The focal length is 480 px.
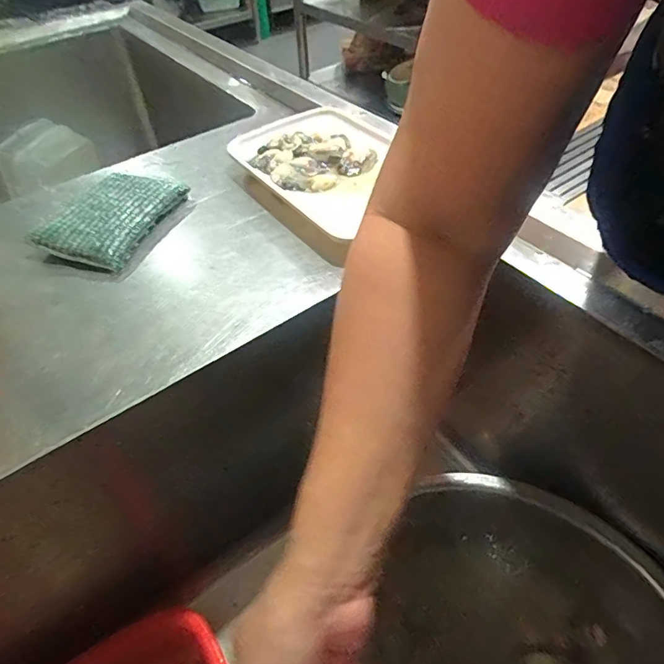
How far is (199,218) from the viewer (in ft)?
1.36

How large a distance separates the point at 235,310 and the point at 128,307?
0.259 feet

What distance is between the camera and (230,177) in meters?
0.47

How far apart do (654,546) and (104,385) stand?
476mm

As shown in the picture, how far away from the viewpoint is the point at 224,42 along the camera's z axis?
246.2cm

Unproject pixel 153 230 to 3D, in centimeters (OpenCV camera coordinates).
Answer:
(-15.5, -8.8, 41.1)

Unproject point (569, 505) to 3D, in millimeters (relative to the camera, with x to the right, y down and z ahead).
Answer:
(212, 155, 426)

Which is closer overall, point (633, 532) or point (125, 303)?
point (125, 303)

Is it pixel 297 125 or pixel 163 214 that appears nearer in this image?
pixel 163 214

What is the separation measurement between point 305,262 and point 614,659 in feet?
1.35

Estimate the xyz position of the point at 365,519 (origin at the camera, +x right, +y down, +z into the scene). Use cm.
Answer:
(1.8, 10.2, 25.9)

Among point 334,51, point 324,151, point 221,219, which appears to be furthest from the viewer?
point 334,51

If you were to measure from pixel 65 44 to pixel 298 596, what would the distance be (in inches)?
37.08

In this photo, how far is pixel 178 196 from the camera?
1.410ft

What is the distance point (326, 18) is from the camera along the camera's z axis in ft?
6.43

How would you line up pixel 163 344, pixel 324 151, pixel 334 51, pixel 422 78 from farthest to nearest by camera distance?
pixel 334 51 > pixel 324 151 > pixel 163 344 > pixel 422 78

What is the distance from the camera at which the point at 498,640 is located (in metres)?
0.41

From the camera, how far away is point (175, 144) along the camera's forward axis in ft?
1.65

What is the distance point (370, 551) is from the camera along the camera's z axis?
10.29 inches

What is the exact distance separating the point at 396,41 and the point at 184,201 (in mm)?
1871

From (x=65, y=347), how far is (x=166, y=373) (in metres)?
0.08

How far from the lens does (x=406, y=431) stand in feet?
0.87
